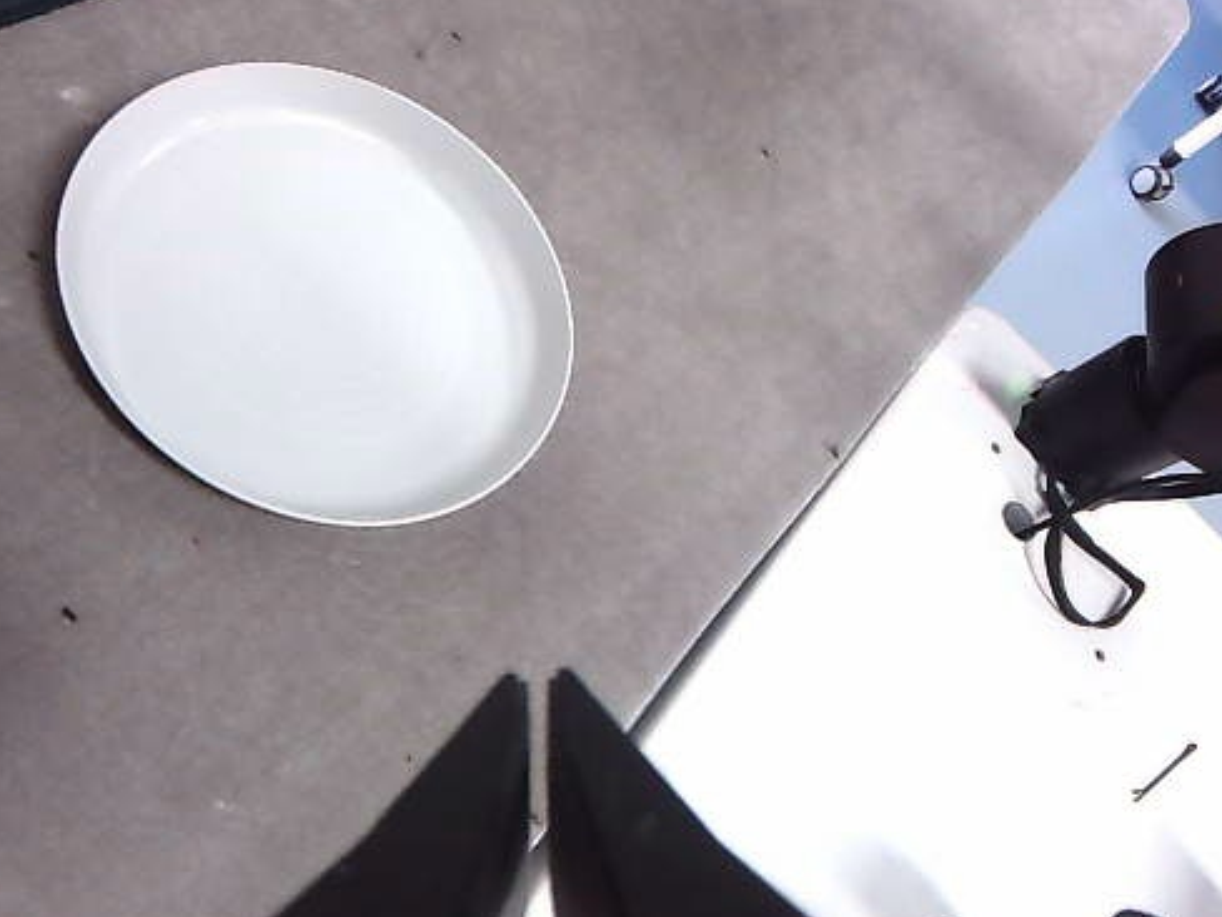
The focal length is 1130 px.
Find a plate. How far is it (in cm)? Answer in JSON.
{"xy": [316, 299], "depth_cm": 42.0}
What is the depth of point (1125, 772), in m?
0.51
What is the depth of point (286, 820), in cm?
34.6
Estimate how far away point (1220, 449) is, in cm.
49.1
